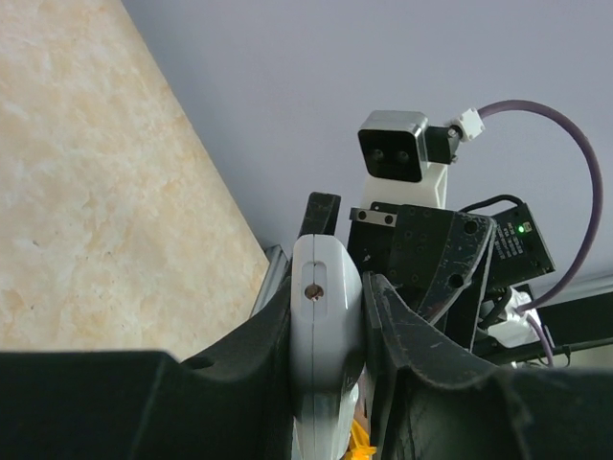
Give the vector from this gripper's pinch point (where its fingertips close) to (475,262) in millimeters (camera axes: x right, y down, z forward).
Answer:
(81, -2, 71)

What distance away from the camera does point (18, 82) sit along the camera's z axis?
43.5 centimetres

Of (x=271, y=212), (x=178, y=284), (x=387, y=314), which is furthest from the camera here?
(x=271, y=212)

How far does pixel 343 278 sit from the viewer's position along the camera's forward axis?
0.384 feet

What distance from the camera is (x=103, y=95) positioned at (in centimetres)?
54.3

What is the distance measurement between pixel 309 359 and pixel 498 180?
0.748 metres

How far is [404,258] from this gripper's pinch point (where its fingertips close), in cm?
11.6

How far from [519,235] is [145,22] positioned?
685 millimetres

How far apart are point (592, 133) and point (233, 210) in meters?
0.651

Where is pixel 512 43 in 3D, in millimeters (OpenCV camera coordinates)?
(328, -296, 629)

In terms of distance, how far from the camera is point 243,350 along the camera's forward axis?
8.4cm

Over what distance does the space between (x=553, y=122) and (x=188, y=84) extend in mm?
641

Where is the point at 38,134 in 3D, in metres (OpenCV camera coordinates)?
(-0.272, -0.097, 0.439)

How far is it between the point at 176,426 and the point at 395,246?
233 mm

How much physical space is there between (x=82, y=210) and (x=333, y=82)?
0.443m

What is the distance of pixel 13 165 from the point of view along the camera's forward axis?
1.327ft

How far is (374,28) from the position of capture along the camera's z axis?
25.67 inches

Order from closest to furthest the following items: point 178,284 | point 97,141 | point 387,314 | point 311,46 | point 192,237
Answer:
point 387,314 < point 97,141 < point 178,284 < point 192,237 < point 311,46

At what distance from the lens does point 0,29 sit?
43.5 centimetres

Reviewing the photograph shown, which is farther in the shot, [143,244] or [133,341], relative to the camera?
[143,244]

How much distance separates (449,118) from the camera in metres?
0.705

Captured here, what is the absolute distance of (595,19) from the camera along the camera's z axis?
0.594 m

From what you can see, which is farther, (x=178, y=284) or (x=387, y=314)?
(x=178, y=284)

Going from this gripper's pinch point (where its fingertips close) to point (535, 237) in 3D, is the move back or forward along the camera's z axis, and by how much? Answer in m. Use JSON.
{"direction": "forward", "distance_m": 0.133}

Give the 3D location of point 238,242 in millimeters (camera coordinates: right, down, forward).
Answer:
(-120, 23, 758)

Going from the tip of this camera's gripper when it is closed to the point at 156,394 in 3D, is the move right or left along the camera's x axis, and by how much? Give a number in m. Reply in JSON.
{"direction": "left", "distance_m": 0.023}
